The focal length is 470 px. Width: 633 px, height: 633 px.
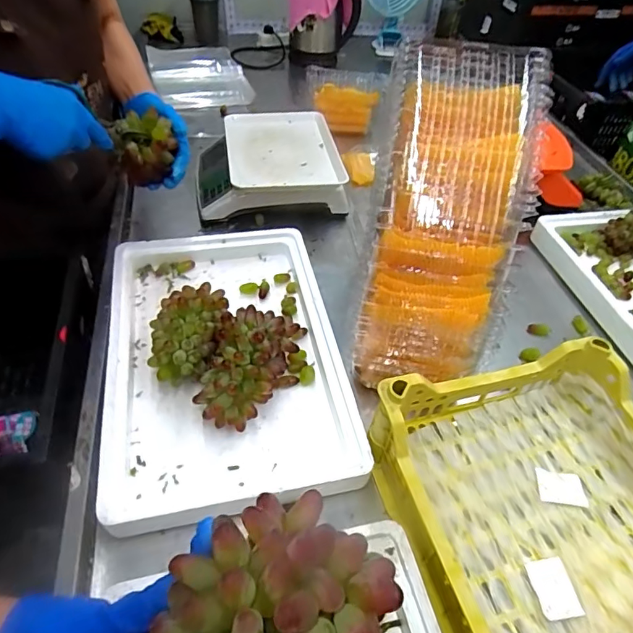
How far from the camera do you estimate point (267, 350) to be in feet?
1.885

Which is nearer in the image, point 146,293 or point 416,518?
point 416,518

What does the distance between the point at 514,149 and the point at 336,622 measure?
49.7cm

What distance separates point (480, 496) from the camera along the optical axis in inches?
20.47

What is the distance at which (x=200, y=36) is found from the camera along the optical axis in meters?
1.521

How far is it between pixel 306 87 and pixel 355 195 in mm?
404

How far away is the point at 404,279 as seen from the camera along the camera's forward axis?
0.554 metres

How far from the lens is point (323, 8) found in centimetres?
129.3

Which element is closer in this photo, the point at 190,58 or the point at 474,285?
the point at 474,285

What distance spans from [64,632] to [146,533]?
8.89 inches

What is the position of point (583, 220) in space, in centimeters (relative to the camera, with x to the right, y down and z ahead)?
(50.7, -18.2, 89.9)

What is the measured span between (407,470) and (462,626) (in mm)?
146

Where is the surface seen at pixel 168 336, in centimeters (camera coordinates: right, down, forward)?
(-18.3, 2.5, 58.7)

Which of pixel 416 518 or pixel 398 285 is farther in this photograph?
pixel 398 285

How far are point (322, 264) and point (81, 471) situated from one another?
0.500m

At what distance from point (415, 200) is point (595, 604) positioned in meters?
0.446

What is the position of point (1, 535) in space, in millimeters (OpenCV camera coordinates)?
(-432, 300, 650)

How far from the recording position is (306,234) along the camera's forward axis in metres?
0.901

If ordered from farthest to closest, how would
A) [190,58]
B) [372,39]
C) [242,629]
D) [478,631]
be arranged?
[372,39], [190,58], [478,631], [242,629]

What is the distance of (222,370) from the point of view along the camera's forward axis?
21.94 inches

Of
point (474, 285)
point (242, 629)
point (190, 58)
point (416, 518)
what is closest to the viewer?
point (242, 629)

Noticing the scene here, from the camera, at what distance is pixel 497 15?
1.391 metres

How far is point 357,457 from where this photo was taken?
0.543m
